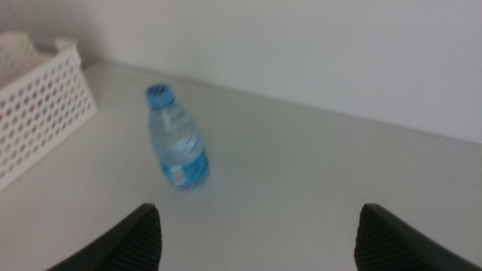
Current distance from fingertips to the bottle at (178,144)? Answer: Right now, the bottle at (178,144) is 31.7 centimetres from the gripper tips.
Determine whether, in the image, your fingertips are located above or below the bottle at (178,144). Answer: In the image, the fingertips are below the bottle at (178,144).
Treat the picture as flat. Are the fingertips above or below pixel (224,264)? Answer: In the picture, the fingertips are above pixel (224,264).
